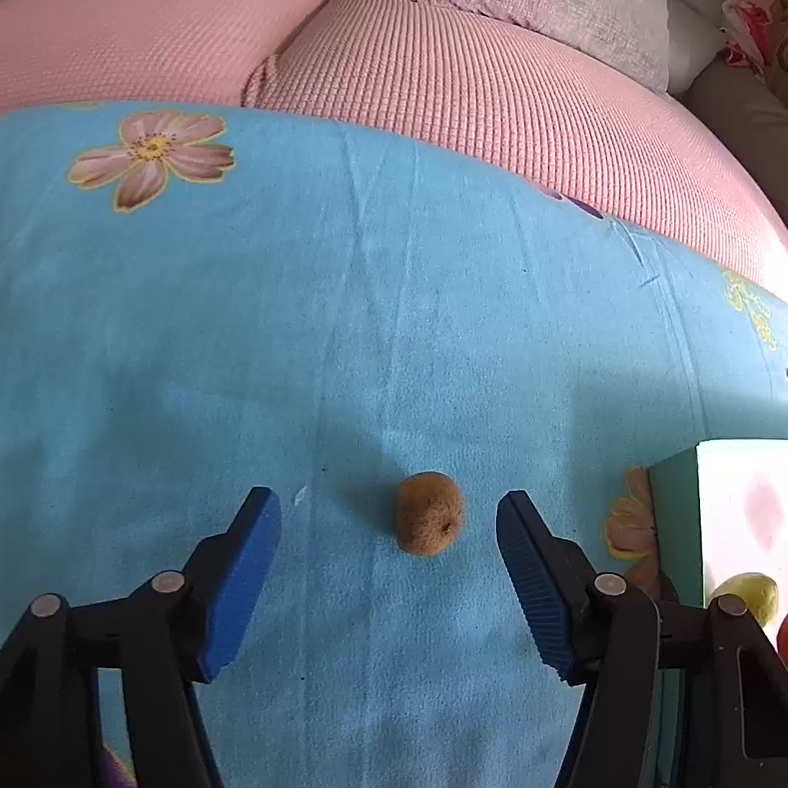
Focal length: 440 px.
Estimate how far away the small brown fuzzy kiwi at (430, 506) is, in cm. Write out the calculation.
Actual size: about 2.7 cm
Opposite edges: (430, 471), (430, 555)
Size in pixels = 555 - 471 = 84 px
Depth = focal length * actual size / size in pixels = 440 * 2.7 / 84 = 14.1 cm
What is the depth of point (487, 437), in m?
0.164
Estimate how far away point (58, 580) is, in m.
0.102
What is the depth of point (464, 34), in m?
0.367
